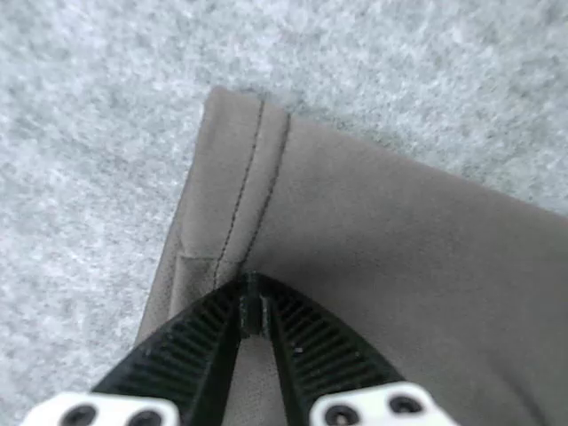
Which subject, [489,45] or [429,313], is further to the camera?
[429,313]

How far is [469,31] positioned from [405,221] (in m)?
0.052

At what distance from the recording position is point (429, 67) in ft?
0.347

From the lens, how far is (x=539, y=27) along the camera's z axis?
10.2cm

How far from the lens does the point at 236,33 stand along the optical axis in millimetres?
102

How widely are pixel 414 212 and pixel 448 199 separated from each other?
0.033ft

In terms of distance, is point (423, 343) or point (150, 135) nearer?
point (150, 135)

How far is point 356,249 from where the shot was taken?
4.69 inches

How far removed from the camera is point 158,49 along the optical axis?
0.334 ft

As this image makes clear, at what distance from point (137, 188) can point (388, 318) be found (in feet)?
0.277

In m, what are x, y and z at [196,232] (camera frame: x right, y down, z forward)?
(-0.022, 0.007, 0.115)

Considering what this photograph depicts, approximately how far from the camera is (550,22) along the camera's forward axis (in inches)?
3.99

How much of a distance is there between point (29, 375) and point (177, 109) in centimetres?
9.8

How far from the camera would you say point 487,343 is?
129 millimetres

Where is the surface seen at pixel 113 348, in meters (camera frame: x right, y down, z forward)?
(-0.050, 0.043, 0.126)

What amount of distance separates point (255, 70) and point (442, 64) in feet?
0.160

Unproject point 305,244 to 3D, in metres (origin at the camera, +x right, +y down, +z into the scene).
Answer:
(0.009, 0.011, 0.118)

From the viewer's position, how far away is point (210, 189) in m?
0.112

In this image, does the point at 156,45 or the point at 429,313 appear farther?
the point at 429,313

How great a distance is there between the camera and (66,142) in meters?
0.106

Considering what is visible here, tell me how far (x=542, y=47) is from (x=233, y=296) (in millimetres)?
103
